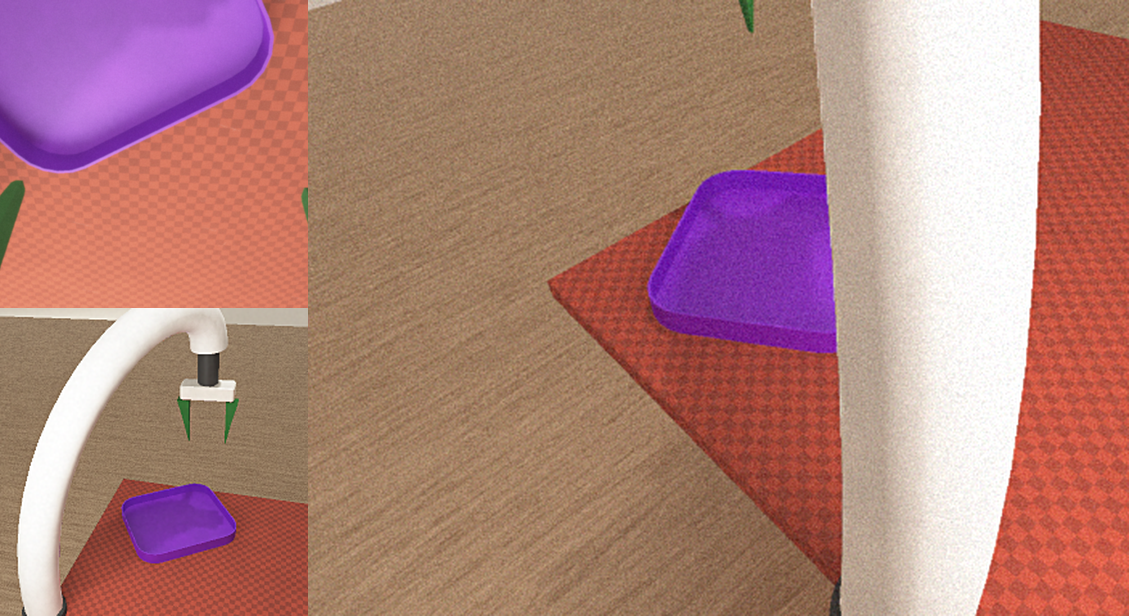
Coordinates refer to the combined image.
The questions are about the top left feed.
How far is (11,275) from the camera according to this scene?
0.569 meters

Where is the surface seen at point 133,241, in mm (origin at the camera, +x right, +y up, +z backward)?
(-27, -116, -512)

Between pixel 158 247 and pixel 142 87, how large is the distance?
248 mm

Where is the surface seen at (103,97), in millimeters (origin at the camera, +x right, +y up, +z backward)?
(-48, 53, -364)

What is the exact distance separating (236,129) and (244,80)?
0.070 metres

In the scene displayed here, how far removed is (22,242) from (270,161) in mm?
335

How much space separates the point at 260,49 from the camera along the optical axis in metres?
0.326

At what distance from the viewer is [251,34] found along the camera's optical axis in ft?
1.057

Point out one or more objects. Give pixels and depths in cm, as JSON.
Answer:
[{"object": "tray", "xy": [82, 66], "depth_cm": 34.3}]

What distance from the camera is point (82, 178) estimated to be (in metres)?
0.438

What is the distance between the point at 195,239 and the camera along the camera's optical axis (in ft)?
1.664

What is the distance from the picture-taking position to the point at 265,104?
370 millimetres

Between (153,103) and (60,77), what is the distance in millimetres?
88

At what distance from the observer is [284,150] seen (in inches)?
16.02

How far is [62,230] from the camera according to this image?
1.637 feet
